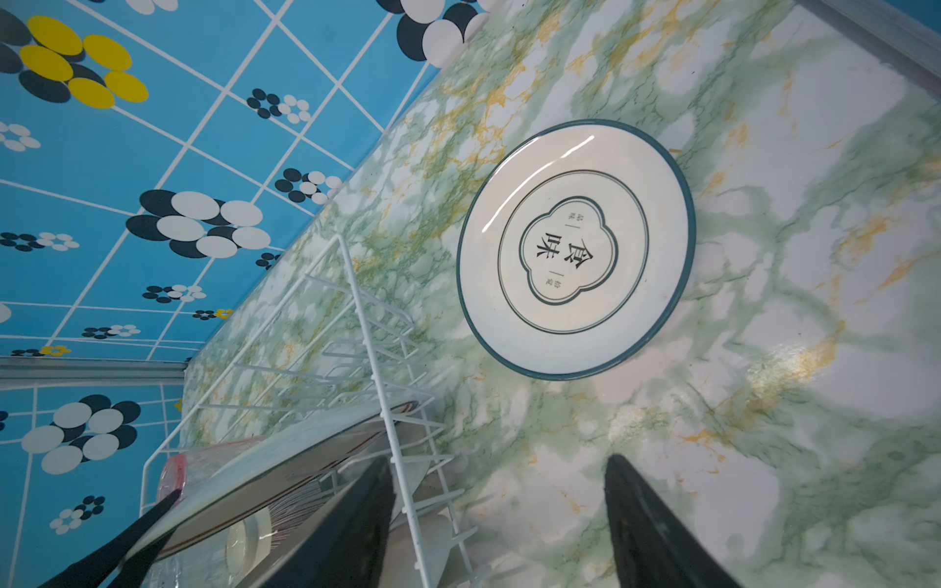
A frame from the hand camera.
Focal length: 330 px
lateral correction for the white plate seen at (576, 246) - right
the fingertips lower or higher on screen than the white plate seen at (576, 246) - lower
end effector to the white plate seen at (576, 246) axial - 0.197 metres
